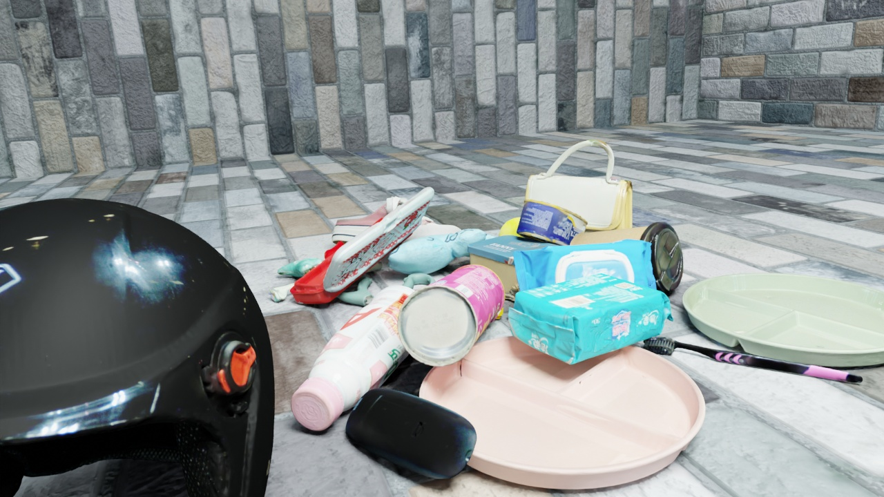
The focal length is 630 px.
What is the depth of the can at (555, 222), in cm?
89.8
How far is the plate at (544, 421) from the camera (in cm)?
53.0
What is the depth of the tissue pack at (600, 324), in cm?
60.5
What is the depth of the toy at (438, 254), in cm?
91.0
